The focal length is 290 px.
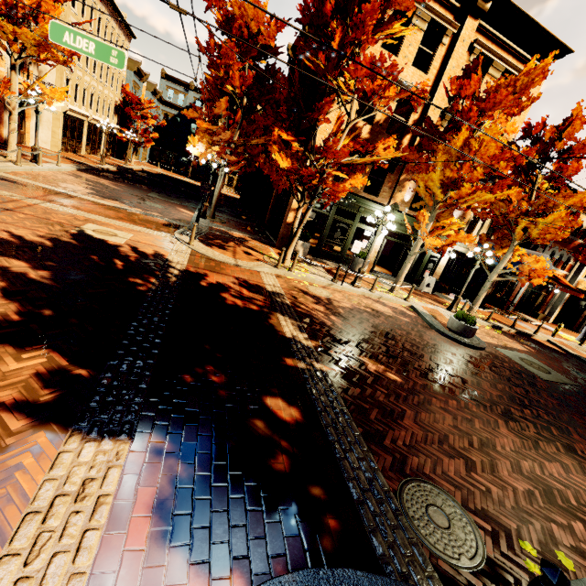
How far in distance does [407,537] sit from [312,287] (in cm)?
860

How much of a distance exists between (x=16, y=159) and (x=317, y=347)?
59.2ft

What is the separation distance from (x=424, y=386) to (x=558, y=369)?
9519mm

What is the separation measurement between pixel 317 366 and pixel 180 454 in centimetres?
323

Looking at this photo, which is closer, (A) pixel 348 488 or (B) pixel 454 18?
(A) pixel 348 488

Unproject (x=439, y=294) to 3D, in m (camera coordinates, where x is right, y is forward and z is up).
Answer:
(9.76, 19.47, -0.09)

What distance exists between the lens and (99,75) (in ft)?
90.7

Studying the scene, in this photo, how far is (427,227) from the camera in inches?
499

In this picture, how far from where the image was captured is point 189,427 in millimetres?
3611

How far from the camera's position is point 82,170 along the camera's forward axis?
1980 cm

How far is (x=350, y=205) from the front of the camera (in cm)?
1595

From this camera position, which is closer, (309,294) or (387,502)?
(387,502)

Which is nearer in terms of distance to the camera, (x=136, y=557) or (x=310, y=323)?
(x=136, y=557)

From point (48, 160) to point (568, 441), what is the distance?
2670 cm

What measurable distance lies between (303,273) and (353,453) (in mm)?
8924

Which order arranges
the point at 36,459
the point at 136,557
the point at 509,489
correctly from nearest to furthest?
the point at 136,557
the point at 36,459
the point at 509,489

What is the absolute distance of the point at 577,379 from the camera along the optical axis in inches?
453

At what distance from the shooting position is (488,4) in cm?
1329

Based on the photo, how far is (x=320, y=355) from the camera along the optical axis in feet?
21.2

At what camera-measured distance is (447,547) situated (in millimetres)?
3252

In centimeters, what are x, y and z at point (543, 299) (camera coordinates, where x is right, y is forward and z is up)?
(2097, 2453, -57)

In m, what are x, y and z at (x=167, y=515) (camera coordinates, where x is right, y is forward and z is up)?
(-1.14, 2.66, -2.02)

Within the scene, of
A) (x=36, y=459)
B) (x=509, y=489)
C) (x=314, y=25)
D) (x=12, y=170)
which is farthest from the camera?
(x=12, y=170)
